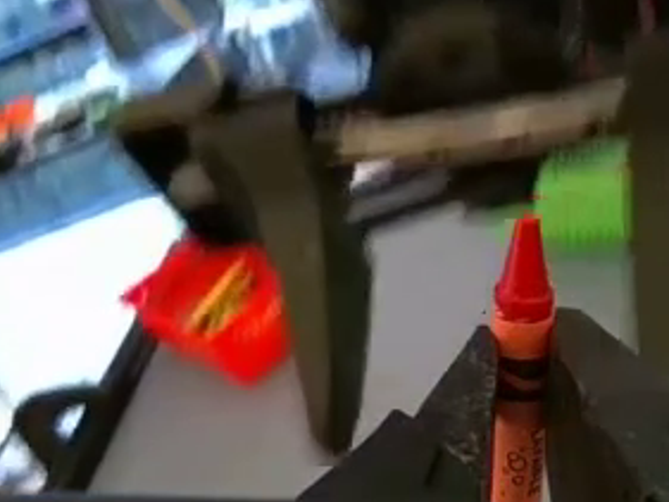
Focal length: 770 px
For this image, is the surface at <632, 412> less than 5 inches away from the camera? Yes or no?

yes

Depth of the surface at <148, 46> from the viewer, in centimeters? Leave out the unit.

330.3

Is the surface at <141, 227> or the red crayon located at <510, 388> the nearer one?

red crayon located at <510, 388>

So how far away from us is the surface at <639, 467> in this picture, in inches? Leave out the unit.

2.4

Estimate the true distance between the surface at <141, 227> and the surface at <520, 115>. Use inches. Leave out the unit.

134.9

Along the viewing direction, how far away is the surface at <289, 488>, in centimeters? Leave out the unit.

44.1

